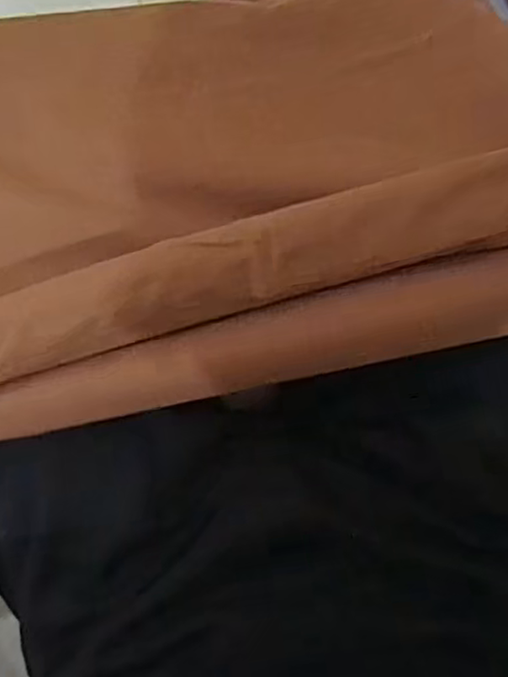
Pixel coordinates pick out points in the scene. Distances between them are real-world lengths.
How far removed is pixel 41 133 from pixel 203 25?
4.97 inches

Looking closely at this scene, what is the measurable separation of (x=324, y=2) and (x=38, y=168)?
21.2 cm

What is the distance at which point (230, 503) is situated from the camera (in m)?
0.370

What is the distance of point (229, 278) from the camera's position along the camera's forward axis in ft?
1.001

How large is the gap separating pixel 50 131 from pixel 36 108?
0.018 meters

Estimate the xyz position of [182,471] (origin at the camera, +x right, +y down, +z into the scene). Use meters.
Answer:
(-0.040, 0.074, 0.363)

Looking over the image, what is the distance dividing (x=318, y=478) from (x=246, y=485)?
0.041 meters

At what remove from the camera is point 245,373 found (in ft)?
1.095

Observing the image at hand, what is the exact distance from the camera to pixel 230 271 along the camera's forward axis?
303mm

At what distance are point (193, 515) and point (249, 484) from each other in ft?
0.116

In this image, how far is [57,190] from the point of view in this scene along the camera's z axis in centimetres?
36.7

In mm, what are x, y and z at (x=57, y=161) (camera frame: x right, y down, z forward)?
(-113, -100, 371)

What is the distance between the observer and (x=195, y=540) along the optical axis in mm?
364

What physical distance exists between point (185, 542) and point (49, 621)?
87 millimetres

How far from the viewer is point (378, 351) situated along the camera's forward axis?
13.71 inches

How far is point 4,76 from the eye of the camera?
0.383m

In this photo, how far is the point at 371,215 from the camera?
1.020 ft

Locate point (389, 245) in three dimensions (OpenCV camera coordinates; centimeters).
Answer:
(6.2, -4.3, 31.6)
